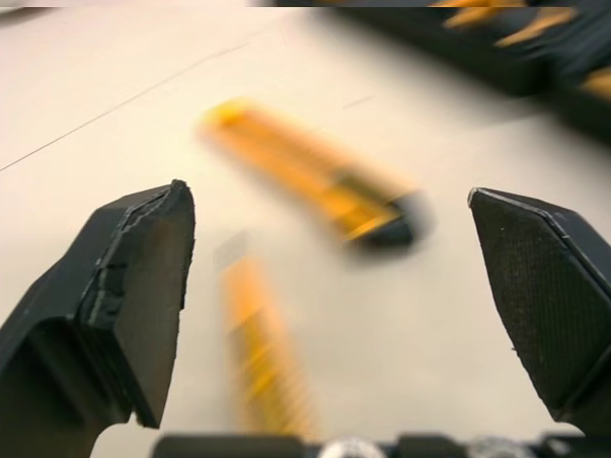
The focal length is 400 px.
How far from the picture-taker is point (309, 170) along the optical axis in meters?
0.208

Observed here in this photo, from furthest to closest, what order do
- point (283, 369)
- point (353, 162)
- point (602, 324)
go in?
point (353, 162)
point (283, 369)
point (602, 324)

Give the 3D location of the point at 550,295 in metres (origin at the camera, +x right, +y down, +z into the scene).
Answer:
(0.043, 0.012, 0.068)

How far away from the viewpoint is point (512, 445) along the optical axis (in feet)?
0.173

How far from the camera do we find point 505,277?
0.084 m

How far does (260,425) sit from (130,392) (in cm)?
7.6

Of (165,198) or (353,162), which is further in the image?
(353,162)

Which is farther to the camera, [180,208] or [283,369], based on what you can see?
[283,369]

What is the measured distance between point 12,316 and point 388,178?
174 mm

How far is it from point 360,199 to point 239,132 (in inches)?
4.06

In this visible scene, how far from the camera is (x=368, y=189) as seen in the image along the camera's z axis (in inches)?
7.48

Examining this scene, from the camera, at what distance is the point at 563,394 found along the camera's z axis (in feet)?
0.216

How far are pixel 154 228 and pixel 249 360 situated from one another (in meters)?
0.088

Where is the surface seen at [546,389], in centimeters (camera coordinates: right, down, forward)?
(4.3, 2.9, 7.0)

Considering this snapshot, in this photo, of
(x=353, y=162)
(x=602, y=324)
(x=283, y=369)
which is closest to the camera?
(x=602, y=324)

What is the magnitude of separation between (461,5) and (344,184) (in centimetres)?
16.4

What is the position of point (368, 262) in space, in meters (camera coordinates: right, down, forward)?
(0.027, 0.014, 0.170)

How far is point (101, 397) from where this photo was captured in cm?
6.3

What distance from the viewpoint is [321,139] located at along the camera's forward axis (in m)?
0.233

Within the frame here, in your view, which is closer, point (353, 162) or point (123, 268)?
point (123, 268)

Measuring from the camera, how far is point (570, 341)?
6.4cm

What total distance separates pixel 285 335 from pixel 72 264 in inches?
3.93

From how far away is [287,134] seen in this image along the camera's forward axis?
24.0 cm
